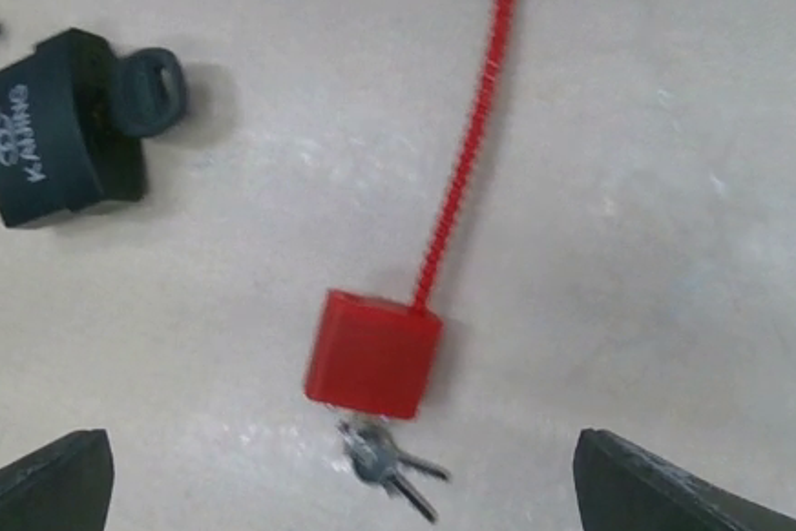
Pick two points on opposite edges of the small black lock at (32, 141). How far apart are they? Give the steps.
Actual span ≈ 6.4 cm
Edge pixels: (14, 228), (56, 35)
Apparent span = sqrt((56 - 14)^2 + (228 - 35)^2) = 198 px
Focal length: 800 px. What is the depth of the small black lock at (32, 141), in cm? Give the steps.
Depth = focal length * actual span / apparent span = 800 * 6.4 / 198 = 25.9 cm
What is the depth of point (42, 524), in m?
0.11
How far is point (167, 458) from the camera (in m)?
0.28
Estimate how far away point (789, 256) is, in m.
0.20
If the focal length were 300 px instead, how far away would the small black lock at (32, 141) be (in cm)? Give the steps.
Depth = focal length * actual span / apparent span = 300 * 6.4 / 198 = 9.7 cm
